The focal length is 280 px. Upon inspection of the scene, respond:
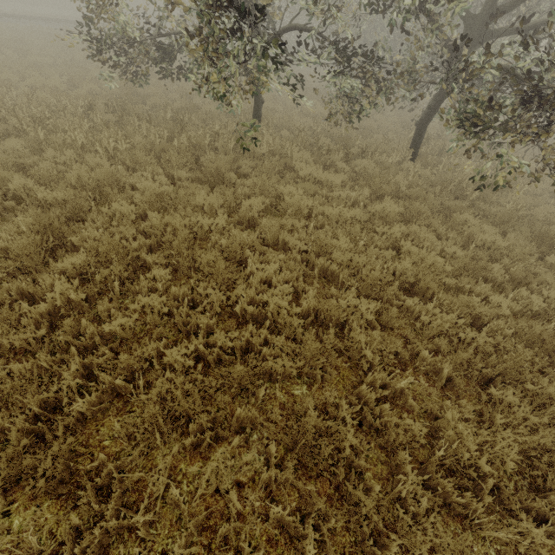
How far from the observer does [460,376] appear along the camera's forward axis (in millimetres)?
4000

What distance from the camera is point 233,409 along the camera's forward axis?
3332 millimetres

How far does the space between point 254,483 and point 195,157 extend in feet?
25.0

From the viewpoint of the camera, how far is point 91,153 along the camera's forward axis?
23.7 ft

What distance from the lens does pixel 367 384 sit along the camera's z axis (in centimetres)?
362

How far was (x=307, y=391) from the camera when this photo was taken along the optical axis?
11.9ft

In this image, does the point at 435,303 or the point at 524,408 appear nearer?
the point at 524,408

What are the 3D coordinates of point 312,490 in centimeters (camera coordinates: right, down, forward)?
(33, 203, 264)

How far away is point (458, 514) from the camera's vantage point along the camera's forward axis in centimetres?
283

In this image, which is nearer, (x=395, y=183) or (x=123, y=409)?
(x=123, y=409)

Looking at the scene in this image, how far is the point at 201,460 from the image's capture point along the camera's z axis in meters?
2.92

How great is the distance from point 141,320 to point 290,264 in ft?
8.31

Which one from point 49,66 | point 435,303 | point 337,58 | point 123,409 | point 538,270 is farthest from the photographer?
point 49,66

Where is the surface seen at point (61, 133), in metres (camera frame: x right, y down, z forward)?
(-5.55, -3.68, 7.12)

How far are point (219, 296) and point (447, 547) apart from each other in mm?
3684

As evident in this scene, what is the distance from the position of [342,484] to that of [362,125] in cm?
1488

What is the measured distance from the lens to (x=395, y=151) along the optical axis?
32.3 feet

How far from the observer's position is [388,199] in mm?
6816

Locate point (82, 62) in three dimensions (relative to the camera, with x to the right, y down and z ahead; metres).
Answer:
(-10.90, -12.02, 15.54)

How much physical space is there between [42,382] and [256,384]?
2393 mm

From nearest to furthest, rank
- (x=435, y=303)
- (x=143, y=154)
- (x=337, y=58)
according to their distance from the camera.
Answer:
(x=435, y=303)
(x=143, y=154)
(x=337, y=58)

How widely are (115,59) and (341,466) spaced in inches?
473

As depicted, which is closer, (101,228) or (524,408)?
(524,408)
